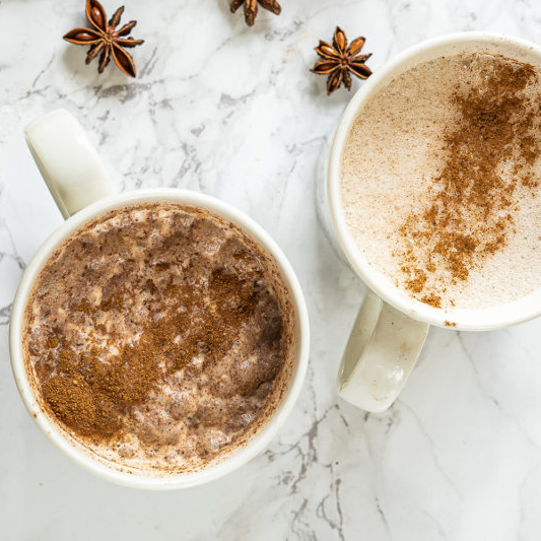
Give me the direct distance from the chocolate drink at x=158, y=336 to the white mug at x=408, y=316. Answer in cm. Use a full sentence.
Answer: A straight line from the chocolate drink at x=158, y=336 to the white mug at x=408, y=316 would be 7.7 cm long.
Give me the range from the camera to the white mug at x=408, y=316. Answer in cm. Use a full sentence.
Answer: From the lens, the white mug at x=408, y=316 is about 35.9 cm away.
Estimate the distance that separates the surface at x=182, y=13 and the surface at x=184, y=84. Answer in cm. Use a full sentence.
Answer: The Euclidean distance from the surface at x=182, y=13 to the surface at x=184, y=84 measures 2.4 cm.
how about the chocolate drink at x=158, y=336, is it farther than 20 cm from the camera
Answer yes or no.
Answer: yes
Find the distance between the surface at x=184, y=84 and the camera. Answer in cm. Use a full sentence.
Answer: Relative to the camera, the surface at x=184, y=84 sits at a depth of 40.1 cm.
